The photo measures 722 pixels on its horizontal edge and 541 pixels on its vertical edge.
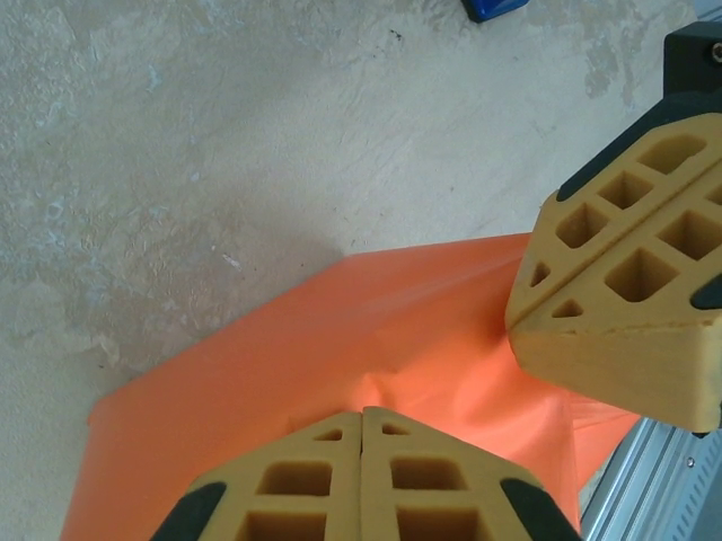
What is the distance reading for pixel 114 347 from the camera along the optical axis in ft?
0.670

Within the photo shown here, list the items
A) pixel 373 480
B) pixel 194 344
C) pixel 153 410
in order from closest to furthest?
1. pixel 373 480
2. pixel 153 410
3. pixel 194 344

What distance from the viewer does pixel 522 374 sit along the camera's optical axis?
11.0cm

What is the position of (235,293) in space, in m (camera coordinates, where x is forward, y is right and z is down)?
(0.231, -0.064, 0.014)

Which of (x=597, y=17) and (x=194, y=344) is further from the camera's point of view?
(x=597, y=17)

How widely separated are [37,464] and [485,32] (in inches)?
14.73

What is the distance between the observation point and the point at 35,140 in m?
0.193

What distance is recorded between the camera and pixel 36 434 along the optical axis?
0.620 ft

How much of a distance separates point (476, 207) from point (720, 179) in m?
0.229

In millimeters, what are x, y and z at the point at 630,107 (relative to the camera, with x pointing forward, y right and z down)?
(404, 254, -149)

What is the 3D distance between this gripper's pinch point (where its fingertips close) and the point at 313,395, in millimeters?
16

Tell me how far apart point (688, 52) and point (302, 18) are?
204mm

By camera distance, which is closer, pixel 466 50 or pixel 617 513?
pixel 466 50

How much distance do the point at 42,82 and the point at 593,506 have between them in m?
0.468

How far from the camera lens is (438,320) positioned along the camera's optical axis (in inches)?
4.35

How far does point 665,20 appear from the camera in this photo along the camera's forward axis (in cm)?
43.8

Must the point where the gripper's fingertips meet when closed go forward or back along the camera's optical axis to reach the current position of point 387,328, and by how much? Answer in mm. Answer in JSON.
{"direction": "forward", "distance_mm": 19}

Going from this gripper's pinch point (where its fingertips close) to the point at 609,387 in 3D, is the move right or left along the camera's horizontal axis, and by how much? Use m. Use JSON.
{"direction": "right", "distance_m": 0.053}

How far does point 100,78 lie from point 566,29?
0.356 meters

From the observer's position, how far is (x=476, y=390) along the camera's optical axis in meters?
0.106

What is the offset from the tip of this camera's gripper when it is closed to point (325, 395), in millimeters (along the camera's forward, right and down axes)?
(9, -8, -5)

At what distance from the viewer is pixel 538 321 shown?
94mm

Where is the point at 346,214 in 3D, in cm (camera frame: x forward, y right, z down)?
(26.3, -0.6, -3.2)

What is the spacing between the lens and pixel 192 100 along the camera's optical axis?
8.83 inches

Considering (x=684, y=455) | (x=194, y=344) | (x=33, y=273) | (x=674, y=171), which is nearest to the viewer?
(x=674, y=171)

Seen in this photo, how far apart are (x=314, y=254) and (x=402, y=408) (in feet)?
0.530
